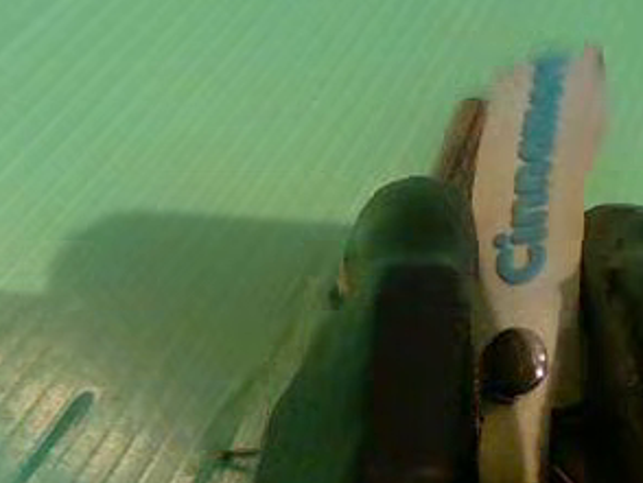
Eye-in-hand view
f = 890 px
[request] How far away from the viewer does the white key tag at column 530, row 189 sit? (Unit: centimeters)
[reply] 10.1
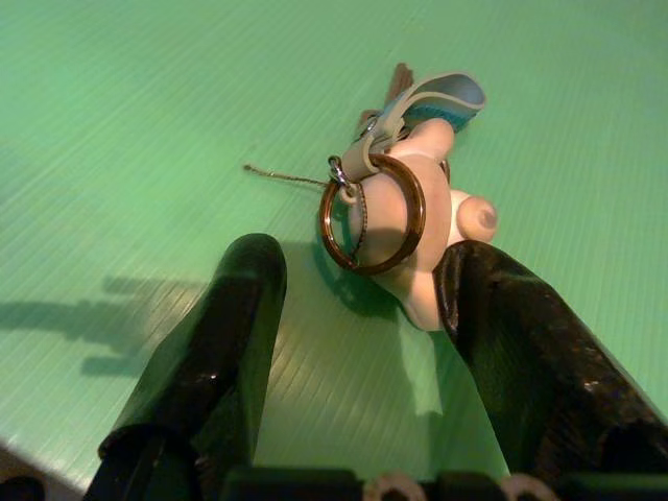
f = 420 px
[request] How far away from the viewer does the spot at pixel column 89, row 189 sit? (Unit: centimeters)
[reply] 11.0
